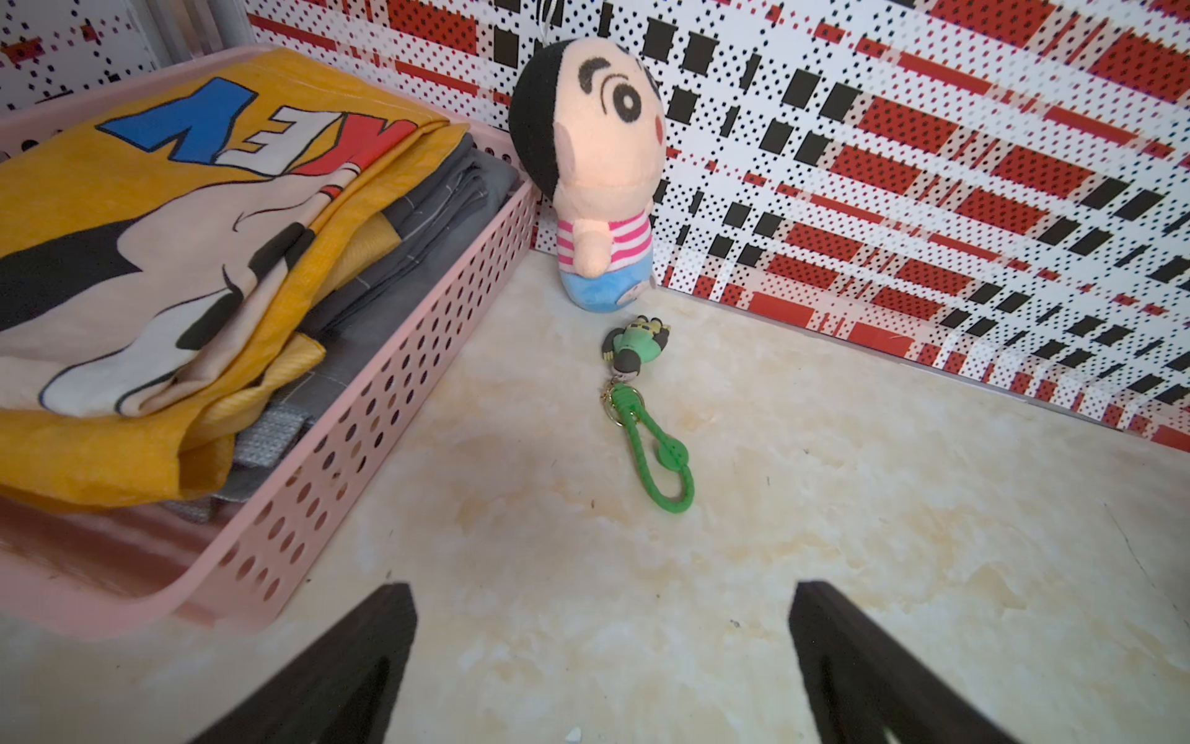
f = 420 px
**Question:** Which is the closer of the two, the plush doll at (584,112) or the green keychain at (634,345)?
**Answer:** plush doll

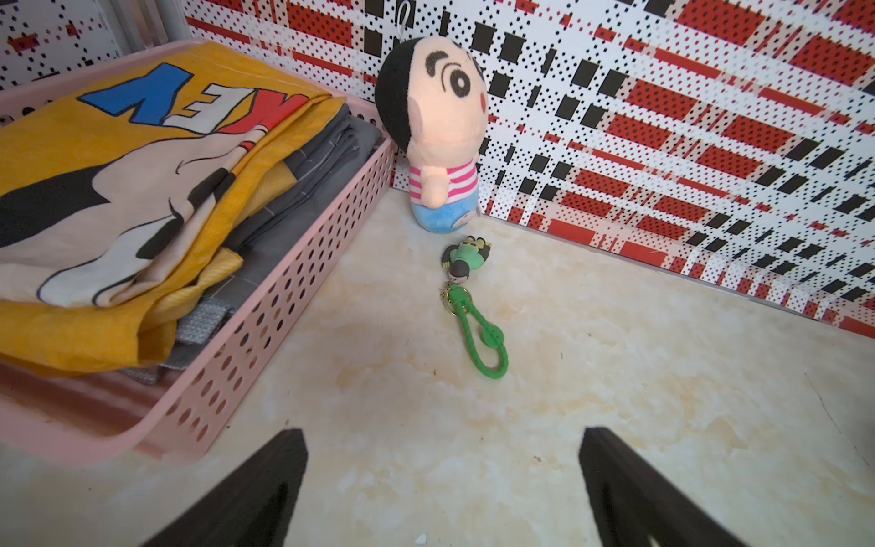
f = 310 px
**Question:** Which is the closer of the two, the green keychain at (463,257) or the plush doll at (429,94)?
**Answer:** plush doll

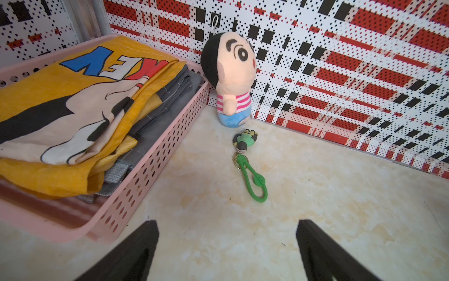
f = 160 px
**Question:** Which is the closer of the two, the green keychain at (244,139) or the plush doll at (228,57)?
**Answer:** plush doll

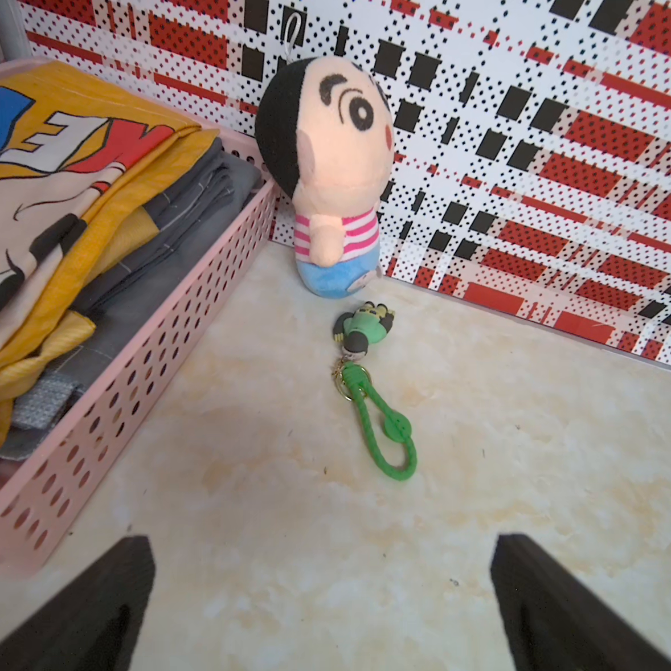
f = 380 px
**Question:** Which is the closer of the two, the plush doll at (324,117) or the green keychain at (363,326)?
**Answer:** plush doll

